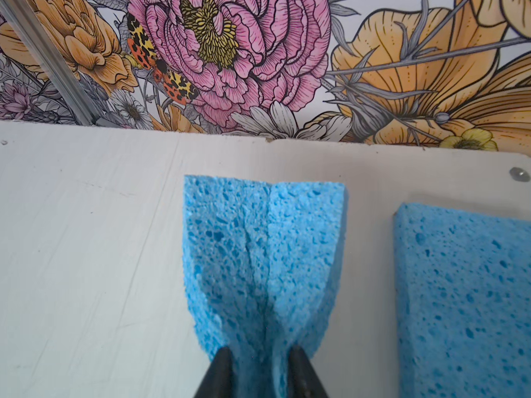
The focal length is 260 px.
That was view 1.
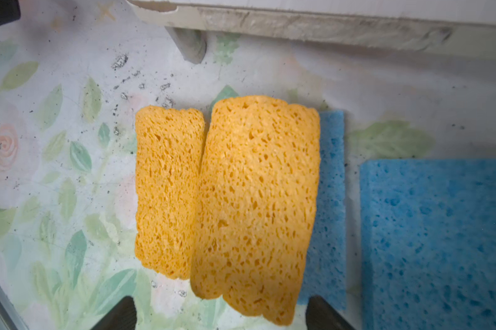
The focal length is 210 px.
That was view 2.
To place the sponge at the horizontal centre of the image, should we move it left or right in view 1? left
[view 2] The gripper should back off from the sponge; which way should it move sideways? right
